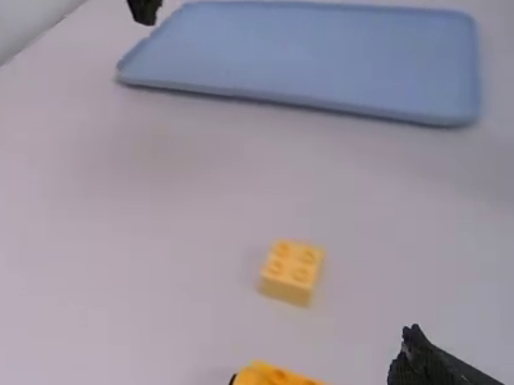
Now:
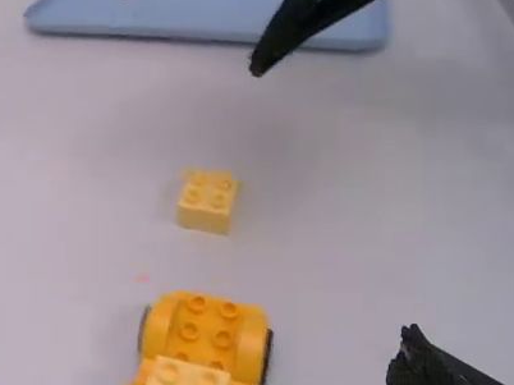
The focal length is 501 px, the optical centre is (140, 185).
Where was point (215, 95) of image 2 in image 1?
[299, 162]
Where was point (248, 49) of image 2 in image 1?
[333, 117]
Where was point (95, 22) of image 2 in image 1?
[183, 81]
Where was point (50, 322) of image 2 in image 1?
[135, 378]
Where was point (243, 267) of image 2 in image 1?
[323, 344]
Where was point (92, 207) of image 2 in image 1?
[177, 267]
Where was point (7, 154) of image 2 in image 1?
[97, 206]
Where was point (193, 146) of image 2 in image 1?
[276, 214]
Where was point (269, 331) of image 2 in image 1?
out of view
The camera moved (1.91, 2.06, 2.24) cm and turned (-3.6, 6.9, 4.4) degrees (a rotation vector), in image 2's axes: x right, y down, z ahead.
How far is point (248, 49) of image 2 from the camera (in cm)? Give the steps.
Same point in image 1: (333, 117)
Lens distortion: small
With the camera's turn undone = (333, 117) rotated by (3.6, -6.9, -4.4) degrees = (262, 76)
Disparity in y = 76 - 49 = 27 px
Pixels from centre = 76 - 185 = -109 px
Depth = (focal length · move down - pixels from centre · move ahead) / disparity = (501 · 2.06 - (-109) · 2.24) / 27 = (1032.06 - (-244.16)) / 27 = 1276.22 / 27 = 47.3 cm
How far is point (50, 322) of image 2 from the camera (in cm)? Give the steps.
Same point in image 1: (135, 378)
Lens distortion: small
With the camera's turn undone = (135, 378) rotated by (3.6, -6.9, -4.4) degrees = (89, 346)
Disparity in x = 89 - 50 = 39 px
Pixels from centre = 89 - 140 = -51 px
Depth = (focal length · move right - pixels from centre · move ahead) / disparity = (501 · 1.91 - (-51) · 2.24) / 39 = (956.91 - (-114.24)) / 39 = 1071.15 / 39 = 27.5 cm
